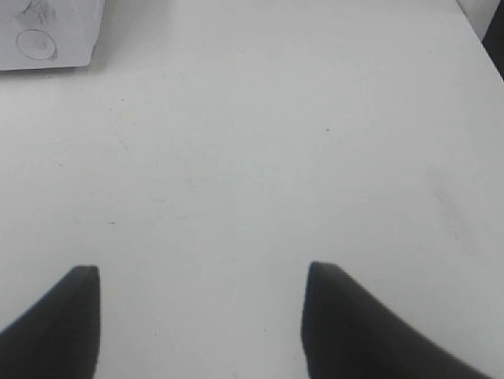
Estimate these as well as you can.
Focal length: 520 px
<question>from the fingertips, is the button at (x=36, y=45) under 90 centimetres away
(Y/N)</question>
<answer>Y</answer>
